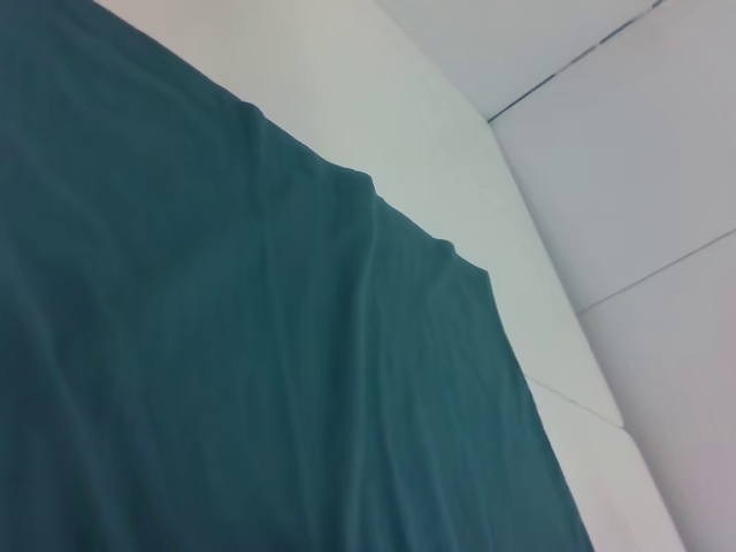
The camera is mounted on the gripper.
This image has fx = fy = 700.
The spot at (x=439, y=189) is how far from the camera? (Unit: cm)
About 77.8 centimeters.

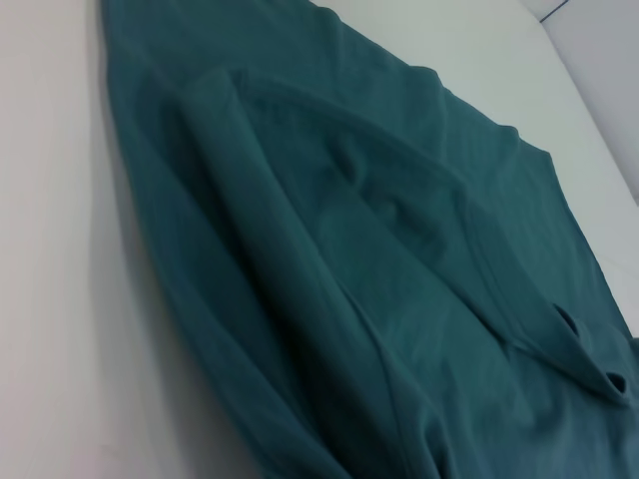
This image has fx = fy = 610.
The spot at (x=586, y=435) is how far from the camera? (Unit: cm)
About 40.5 centimeters.

